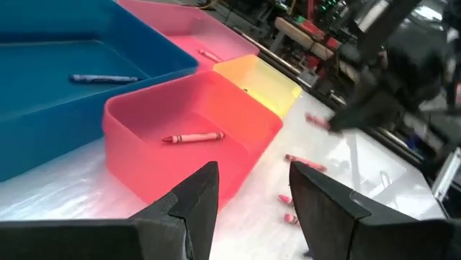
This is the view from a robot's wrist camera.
Which side of the pink-red crayon at <175, 139> do I put my fingers on to slide it farther from the gripper, right or left, in the camera view?
Answer: right
Which half of the photo would a careless crop have to discard to lose the dark blue crayon at <81, 79>, left or right?
Answer: left
In which direction, leftward or rightward from the camera, would a sideways sweep of the pink-red crayon at <175, 139> bring it into contact with the dark blue crayon at <81, 79>?
Answer: leftward
